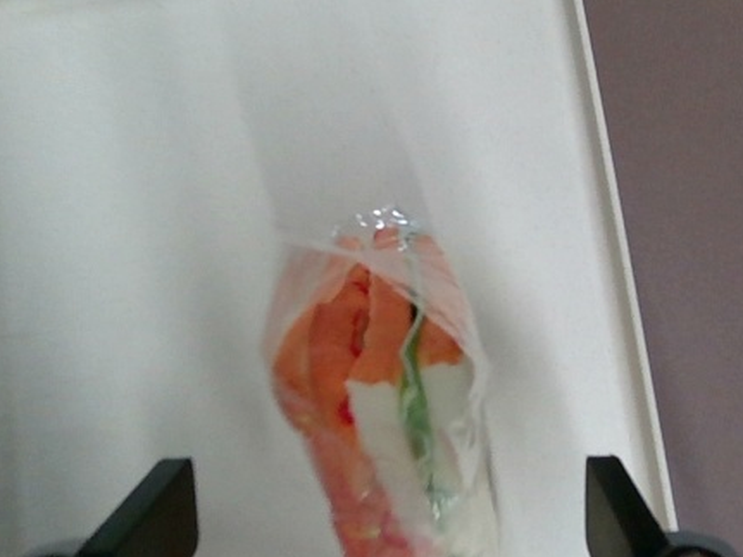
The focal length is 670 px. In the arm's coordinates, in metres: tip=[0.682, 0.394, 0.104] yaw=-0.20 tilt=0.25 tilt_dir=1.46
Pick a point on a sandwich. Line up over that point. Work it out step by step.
Sandwich: at (390, 442)
Where the gripper would land: (409, 434)
Gap right in the picture ≈ -0.006 m
Gap up in the picture ≈ -0.002 m
Picture right, in the arm's axes = (cos(yaw), sin(yaw)) = (cos(-0.20), sin(-0.20)) = (0.980, -0.199)
Picture up, in the arm's axes = (-sin(yaw), cos(yaw)) = (0.199, 0.980)
Move = gap right × picture right + gap up × picture up = -0.006 × (0.980, -0.199) + (-0.002) × (0.199, 0.980) = (-0.006, -0.001) m
Target = tip + move = (0.682, 0.394) + (-0.006, -0.001) = (0.676, 0.393) m
Length of the move = √((-0.006)² + (-0.001)²) = 0.006 m
Lined up to begin with (within 0.02 m)? 0.006 < 0.02, so yes
